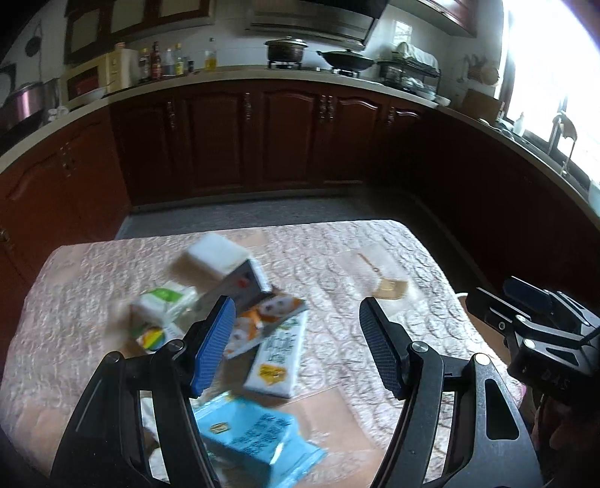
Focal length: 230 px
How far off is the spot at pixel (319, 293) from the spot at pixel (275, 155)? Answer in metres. 1.07 m.
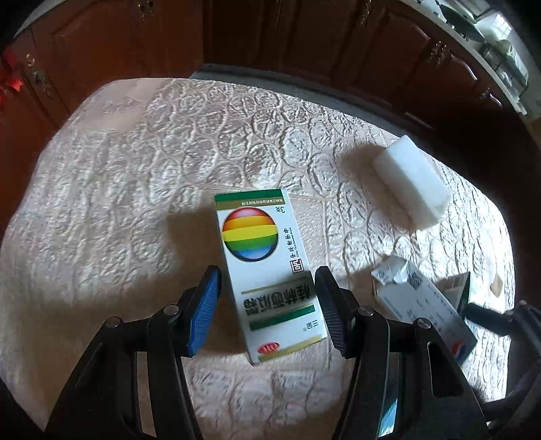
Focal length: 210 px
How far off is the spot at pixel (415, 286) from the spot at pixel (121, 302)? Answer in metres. 0.22 m.
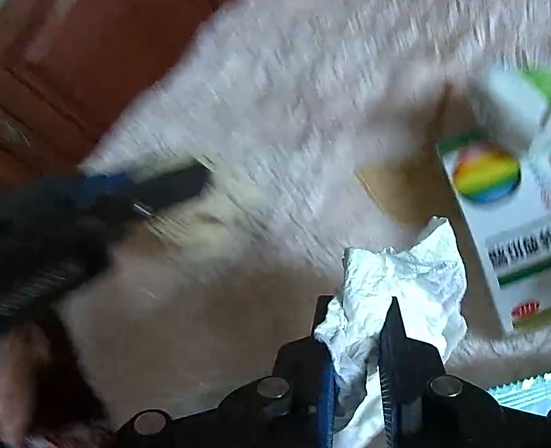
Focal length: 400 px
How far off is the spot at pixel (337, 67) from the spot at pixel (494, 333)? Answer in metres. 0.21 m.
